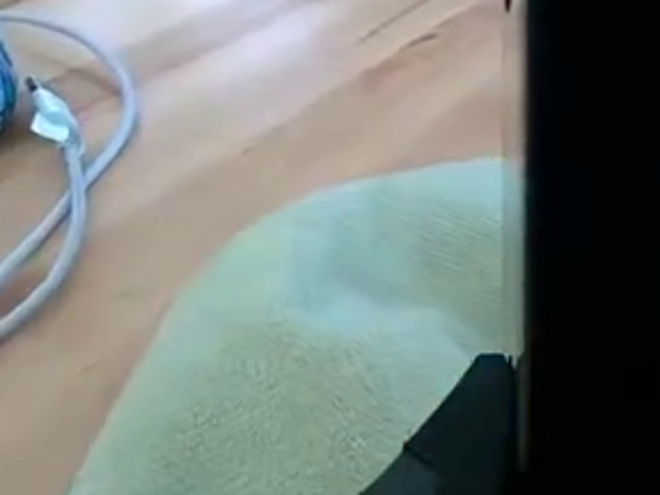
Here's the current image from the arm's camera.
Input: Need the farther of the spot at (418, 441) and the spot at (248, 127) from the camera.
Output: The spot at (248, 127).
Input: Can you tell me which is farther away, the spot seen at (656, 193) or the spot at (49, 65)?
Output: The spot at (49, 65).
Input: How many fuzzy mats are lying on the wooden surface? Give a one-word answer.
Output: One
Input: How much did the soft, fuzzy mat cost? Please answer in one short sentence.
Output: I can't tell its price from the photo.
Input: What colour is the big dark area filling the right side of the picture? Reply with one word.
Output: Black
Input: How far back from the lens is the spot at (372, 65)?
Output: 33.5 centimetres.
